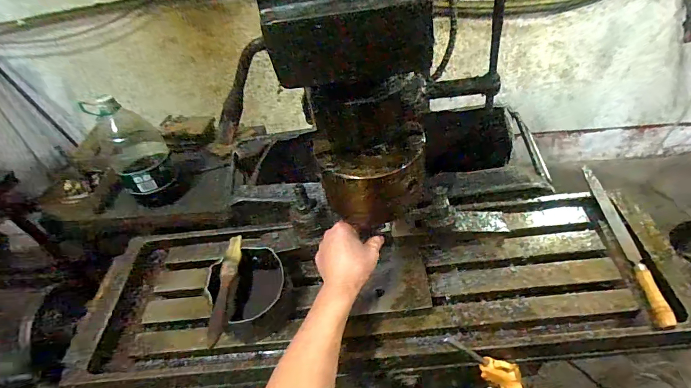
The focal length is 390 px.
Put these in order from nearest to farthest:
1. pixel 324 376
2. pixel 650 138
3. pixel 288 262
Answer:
pixel 324 376
pixel 288 262
pixel 650 138

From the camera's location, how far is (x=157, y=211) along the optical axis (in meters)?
1.36

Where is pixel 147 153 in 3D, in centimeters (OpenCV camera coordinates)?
(-63.0, -12.5, 130.5)

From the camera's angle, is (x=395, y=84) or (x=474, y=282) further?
(x=474, y=282)

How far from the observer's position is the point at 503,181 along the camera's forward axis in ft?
1.97

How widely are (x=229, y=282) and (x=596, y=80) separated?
1.74 metres

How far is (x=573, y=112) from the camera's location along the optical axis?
65.93 inches

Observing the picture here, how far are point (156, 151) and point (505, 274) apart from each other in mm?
1198

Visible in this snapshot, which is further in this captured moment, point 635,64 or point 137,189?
point 635,64

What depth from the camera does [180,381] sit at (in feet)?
1.53

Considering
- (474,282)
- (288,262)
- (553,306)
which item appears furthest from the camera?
(288,262)

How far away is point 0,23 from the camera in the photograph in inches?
61.41

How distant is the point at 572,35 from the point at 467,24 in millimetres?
463

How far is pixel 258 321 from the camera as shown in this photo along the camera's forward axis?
50.7 cm

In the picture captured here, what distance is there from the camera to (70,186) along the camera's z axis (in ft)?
4.41

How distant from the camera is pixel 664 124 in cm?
167.4

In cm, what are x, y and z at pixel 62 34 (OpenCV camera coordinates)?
(-108.1, -60.7, 162.1)

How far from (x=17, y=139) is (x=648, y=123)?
9.082 feet

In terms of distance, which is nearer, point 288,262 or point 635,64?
point 288,262

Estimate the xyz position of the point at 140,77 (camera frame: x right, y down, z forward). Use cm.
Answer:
(-87.9, -49.8, 178.8)

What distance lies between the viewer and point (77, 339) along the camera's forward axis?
53.8 centimetres

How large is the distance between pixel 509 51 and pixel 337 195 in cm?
132.7

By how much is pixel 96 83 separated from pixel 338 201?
173.6 centimetres
